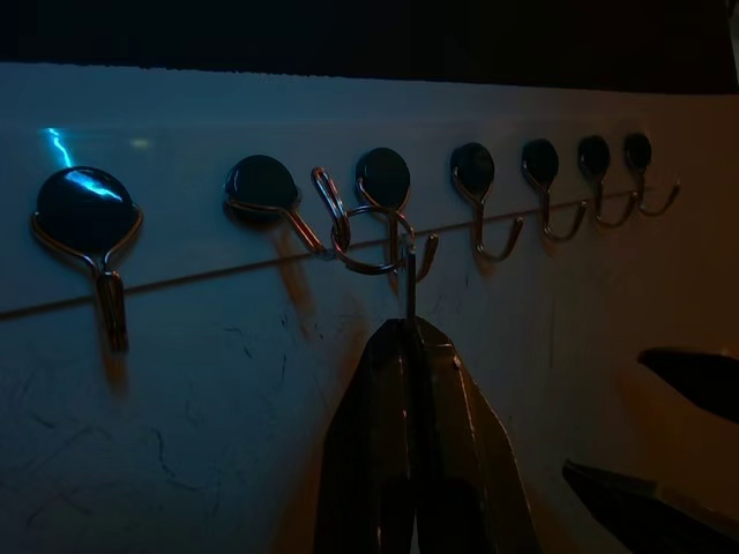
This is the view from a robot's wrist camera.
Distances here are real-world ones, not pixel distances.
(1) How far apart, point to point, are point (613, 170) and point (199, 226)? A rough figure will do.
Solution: approximately 8in
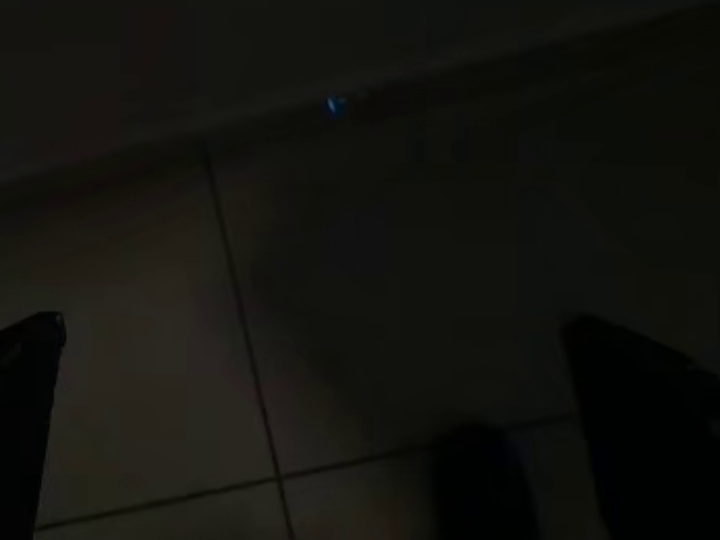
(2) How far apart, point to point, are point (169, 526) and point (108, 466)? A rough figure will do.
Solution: approximately 3in
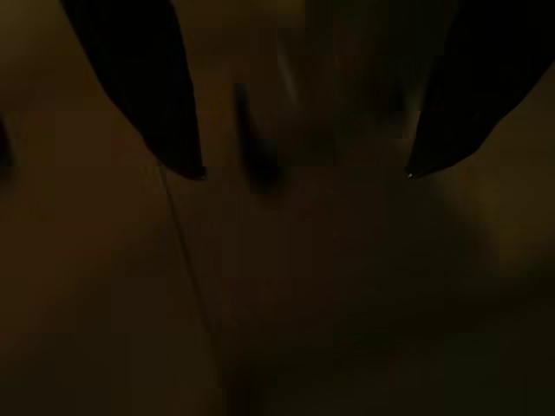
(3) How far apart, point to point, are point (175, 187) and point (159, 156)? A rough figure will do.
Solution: approximately 20in
